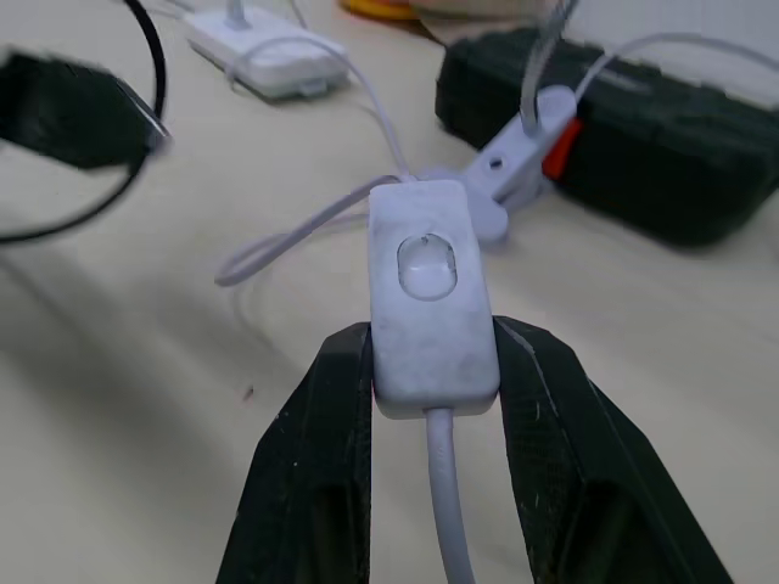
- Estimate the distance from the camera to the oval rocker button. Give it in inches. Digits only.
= 3.9
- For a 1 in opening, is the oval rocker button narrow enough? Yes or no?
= Yes.
